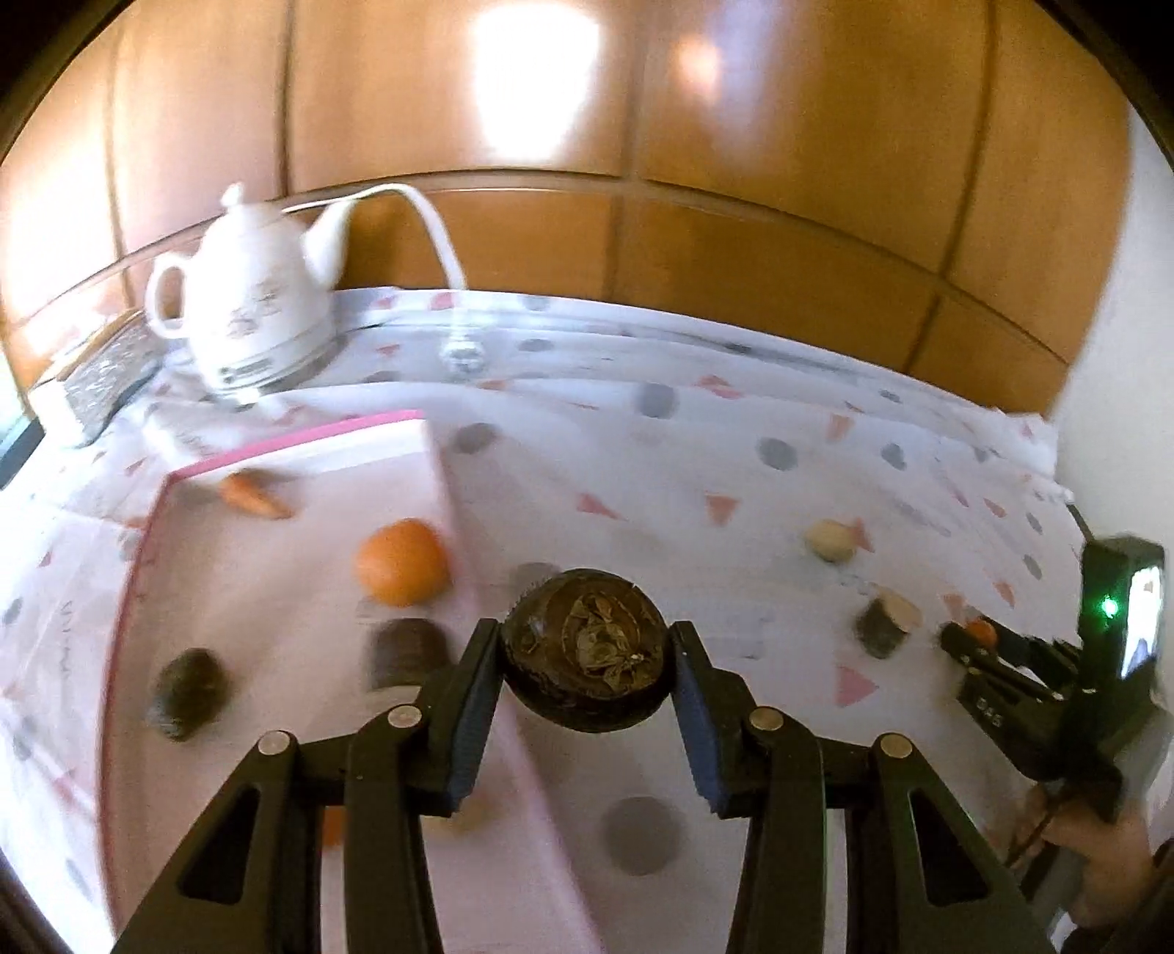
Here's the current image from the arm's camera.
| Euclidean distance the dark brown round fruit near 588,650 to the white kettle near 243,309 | 0.37 meters |
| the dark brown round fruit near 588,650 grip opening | 0.04 meters |
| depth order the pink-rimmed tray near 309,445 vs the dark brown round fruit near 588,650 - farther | the pink-rimmed tray |
